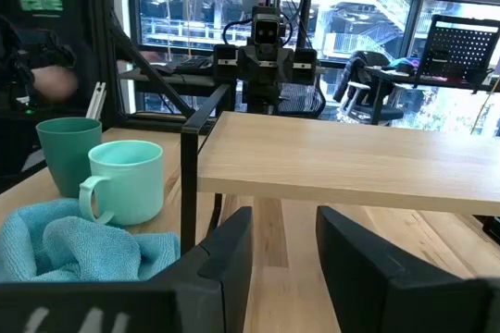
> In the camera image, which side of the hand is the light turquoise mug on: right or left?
Left
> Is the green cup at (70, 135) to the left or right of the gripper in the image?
Left
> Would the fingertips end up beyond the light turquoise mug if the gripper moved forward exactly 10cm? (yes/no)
No
